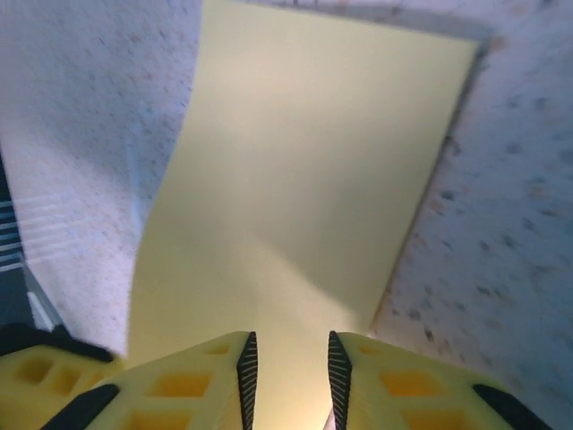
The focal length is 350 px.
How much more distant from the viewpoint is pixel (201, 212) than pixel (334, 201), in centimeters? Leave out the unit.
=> 4.9
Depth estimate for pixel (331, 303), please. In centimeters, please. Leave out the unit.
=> 10.7
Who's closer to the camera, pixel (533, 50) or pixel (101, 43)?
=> pixel (533, 50)
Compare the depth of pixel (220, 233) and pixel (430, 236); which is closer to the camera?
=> pixel (430, 236)
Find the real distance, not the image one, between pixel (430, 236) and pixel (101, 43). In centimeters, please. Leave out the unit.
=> 19.1
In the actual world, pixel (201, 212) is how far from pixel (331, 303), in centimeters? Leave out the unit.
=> 6.9
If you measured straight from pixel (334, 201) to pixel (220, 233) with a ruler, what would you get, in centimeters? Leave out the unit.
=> 5.9
